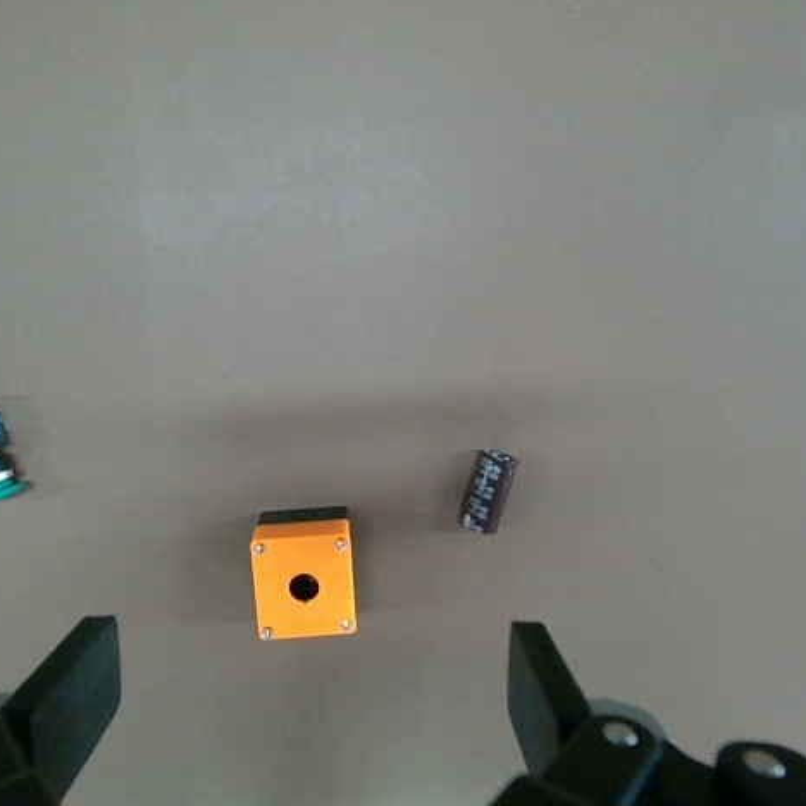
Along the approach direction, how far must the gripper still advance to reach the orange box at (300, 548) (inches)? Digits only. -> 12.1
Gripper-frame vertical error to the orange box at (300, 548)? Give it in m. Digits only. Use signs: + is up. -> -0.086
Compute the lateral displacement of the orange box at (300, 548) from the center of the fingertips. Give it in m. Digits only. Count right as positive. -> -0.032
